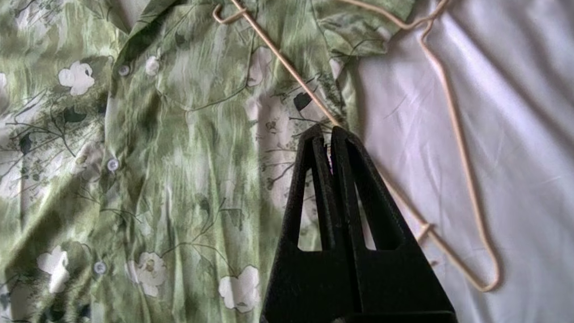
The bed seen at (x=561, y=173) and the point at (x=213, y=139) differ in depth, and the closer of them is the bed seen at (x=561, y=173).
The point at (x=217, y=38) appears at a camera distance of 15.2 inches.
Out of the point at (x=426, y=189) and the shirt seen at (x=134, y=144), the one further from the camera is the shirt seen at (x=134, y=144).
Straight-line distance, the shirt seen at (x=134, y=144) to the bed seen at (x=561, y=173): 15.8 inches.
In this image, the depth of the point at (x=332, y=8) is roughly 13.7 inches.
